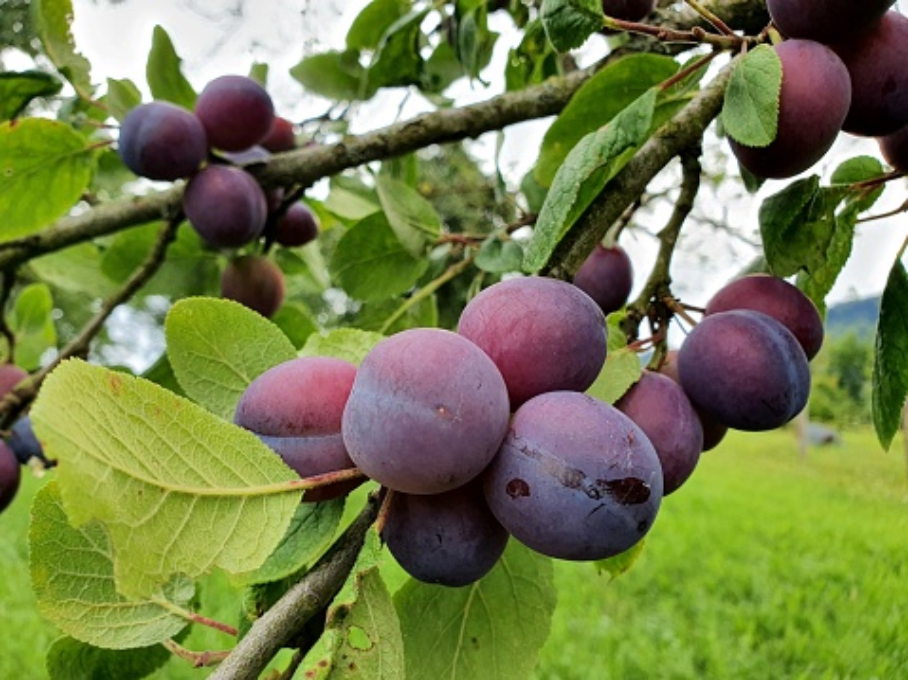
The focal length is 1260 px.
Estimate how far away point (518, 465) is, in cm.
29.5
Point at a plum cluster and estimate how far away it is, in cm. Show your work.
Position in the image: (476, 432)
Edge pixels: (237, 406), (658, 459)
Size in the image = sqrt((658 - 237)^2 + (459 - 406)^2) = 424 px
True size: about 10.0 cm
Distance = focal length * true size / size in the image = 1260 * 10.0 / 424 = 29.7 cm
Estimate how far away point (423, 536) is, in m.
0.311
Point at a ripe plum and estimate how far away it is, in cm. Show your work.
Position in the image: (575, 478)
Edge pixels: (503, 444), (654, 519)
Size in the image = sqrt((654 - 503)^2 + (519 - 444)^2) = 169 px
True size: about 3.9 cm
Distance = focal length * true size / size in the image = 1260 * 3.9 / 169 = 29.1 cm
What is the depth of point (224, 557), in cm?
30.2
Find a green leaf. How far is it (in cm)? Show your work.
Position in the image: (162, 476)
Edge pixels: (38, 396), (272, 550)
Size in the image = sqrt((272 - 38)^2 + (550 - 396)^2) = 280 px
True size: about 6.5 cm
Distance = focal length * true size / size in the image = 1260 * 6.5 / 280 = 29.2 cm
